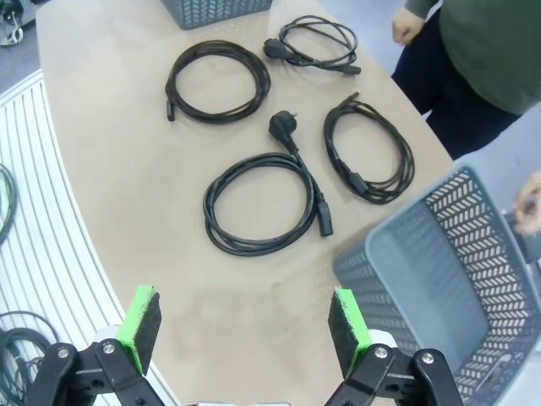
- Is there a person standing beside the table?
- Yes, someone is standing beside the table.
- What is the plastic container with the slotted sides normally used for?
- Holding and carrying items
- checking depth order, pixel 262,139 or pixel 277,339 nearer the camera?
- pixel 277,339
- Based on this photo, what's the distance between pixel 277,339 and the plugged coil located at 279,127?
- 27.8 cm
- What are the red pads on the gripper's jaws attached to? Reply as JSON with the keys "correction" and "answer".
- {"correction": "The pads are bright green, not red.", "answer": "They are attached to the black jaws of the gripper."}
